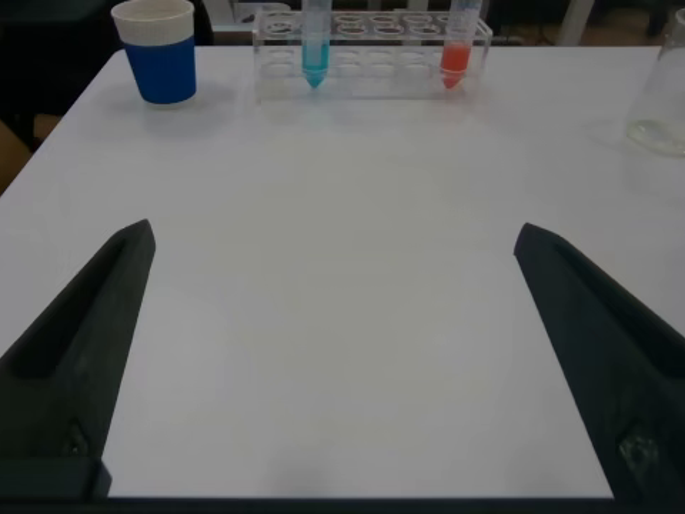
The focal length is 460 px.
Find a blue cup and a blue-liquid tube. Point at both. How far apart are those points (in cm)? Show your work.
Blue cup: at (153, 22), depth ≈ 41.2 cm
Blue-liquid tube: at (317, 44), depth ≈ 45.9 cm
Offset in the image plane ≈ 14.9 cm
Depth offset = 45.9 - 41.2 = 4.7 cm
Straight-line distance = √(offset in the image plane² + depth offset²) = √(14.9² + 4.7²) = 15.6 cm
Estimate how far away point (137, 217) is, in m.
0.353
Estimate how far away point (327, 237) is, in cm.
33.7
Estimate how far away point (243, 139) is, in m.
0.438
